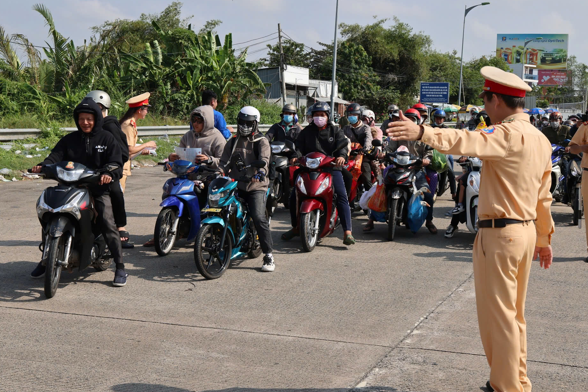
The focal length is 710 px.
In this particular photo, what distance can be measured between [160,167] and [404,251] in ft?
40.9

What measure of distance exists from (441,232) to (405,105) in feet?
186

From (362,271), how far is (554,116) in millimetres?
8403

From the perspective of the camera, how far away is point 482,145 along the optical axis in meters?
3.68

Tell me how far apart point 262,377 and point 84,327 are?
5.73 feet

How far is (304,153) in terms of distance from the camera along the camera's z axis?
9228mm

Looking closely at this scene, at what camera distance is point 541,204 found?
4208 millimetres

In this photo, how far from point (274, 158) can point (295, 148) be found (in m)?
2.27

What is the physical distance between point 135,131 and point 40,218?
2.88 metres

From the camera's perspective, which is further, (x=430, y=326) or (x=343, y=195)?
(x=343, y=195)

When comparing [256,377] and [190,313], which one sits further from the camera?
[190,313]

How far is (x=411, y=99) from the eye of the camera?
224ft

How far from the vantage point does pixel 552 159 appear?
11.4 meters

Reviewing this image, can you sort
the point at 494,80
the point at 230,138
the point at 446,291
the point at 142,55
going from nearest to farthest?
the point at 494,80, the point at 446,291, the point at 230,138, the point at 142,55

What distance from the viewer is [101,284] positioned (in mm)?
6983

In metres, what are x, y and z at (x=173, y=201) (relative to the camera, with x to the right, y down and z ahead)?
(-1.36, 0.06, 8.15)

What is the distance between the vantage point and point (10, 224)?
10334mm

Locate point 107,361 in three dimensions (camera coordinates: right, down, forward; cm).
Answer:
(-123, 110, 481)

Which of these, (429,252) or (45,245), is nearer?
(45,245)

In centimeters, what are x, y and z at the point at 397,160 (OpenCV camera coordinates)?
(139, -48, 954)

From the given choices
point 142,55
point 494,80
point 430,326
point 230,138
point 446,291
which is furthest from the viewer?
point 142,55

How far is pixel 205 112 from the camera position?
29.0ft

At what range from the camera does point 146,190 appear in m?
14.7
